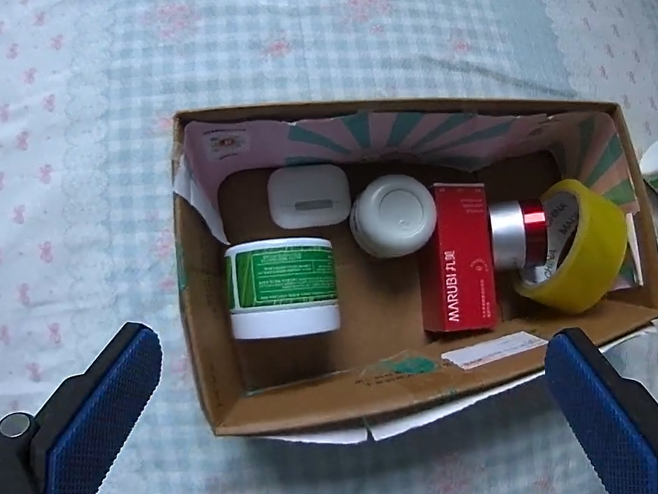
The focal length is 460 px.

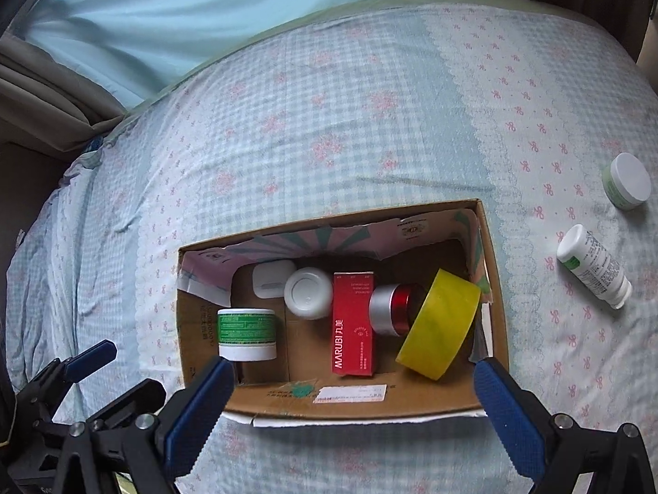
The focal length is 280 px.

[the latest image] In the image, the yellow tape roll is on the right.
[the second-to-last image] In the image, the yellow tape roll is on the right.
